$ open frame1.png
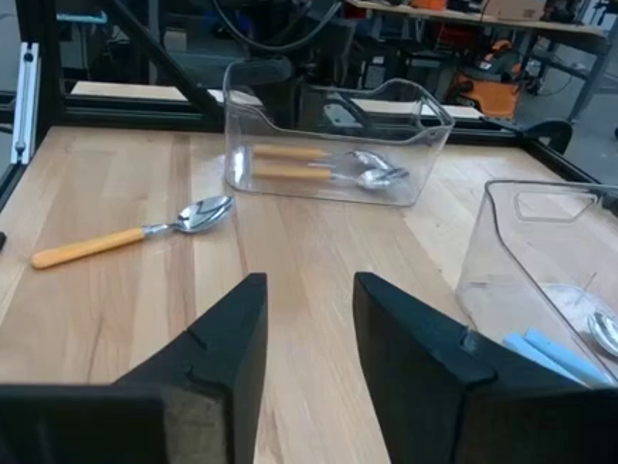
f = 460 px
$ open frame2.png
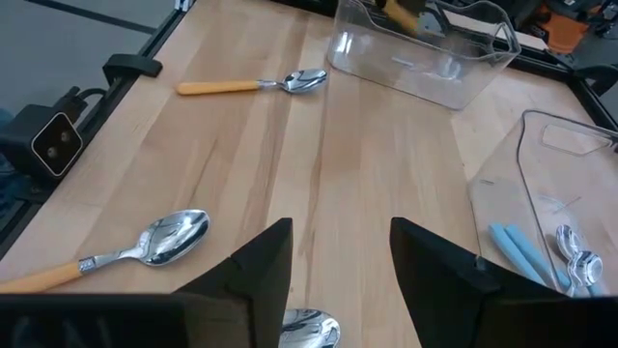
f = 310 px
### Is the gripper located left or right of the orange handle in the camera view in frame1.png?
Right.

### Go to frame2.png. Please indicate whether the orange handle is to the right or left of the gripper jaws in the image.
Left.

